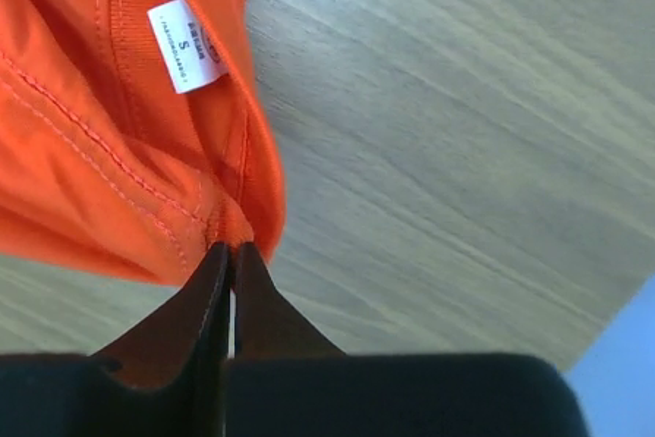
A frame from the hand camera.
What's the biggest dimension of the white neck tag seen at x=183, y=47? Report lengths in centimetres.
2.6 centimetres
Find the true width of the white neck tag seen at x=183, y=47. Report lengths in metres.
0.014 metres
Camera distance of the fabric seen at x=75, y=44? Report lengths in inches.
7.1 inches
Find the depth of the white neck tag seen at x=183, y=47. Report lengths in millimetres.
172 millimetres
